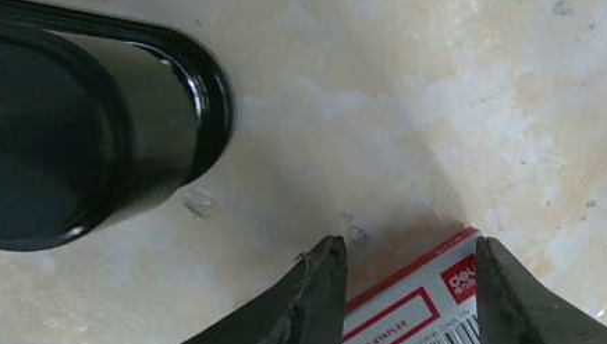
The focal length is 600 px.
- range the surface at [531, 46] to the surface at [231, 63]: 8 cm.
- range to the surface at [565, 117]: 15 cm.
- sensor-to-surface at [99, 273] distance: 15 cm.
- depth to the surface at [518, 208]: 16 cm.
